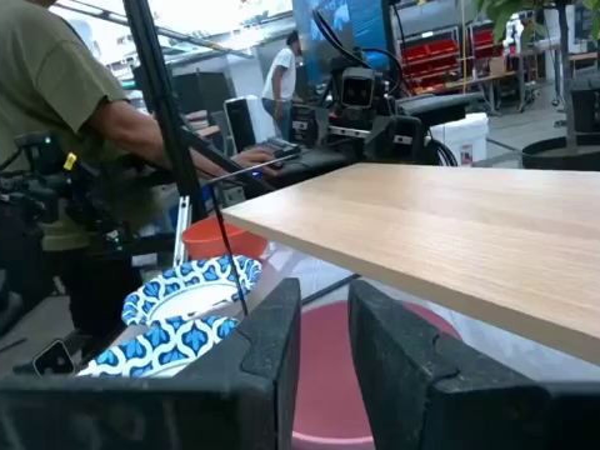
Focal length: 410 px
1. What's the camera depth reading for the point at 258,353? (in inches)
Roughly 2.6 inches.
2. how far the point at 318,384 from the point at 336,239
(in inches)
Around 4.4 inches, point to point.
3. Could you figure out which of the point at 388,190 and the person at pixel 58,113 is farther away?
The person at pixel 58,113 is further away.
